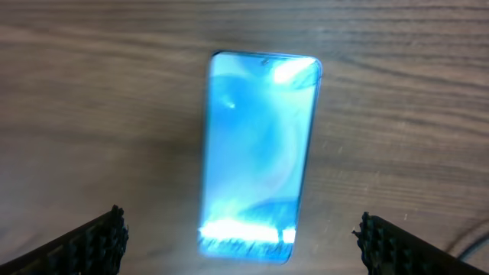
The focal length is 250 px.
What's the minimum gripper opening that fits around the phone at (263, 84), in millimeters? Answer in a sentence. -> A grasp on the phone at (263, 84) requires a jaw opening of about 74 millimeters.
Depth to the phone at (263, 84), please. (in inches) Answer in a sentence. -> Looking through the camera, the phone at (263, 84) is about 6.5 inches away.
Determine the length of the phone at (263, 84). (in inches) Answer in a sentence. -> The maximum extent of the phone at (263, 84) is roughly 6.2 inches.
